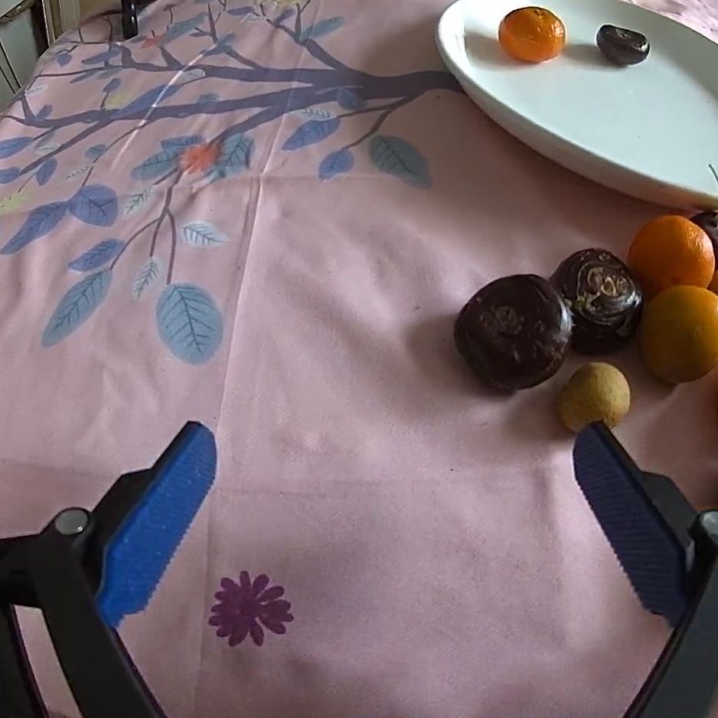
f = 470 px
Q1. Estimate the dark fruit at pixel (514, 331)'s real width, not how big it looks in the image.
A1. 39 mm.

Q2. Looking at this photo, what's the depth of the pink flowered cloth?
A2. 210 mm.

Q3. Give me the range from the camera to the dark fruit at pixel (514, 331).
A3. 151 mm.

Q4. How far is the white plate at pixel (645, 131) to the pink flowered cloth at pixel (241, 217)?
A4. 231 mm.

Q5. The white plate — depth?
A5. 239 mm.

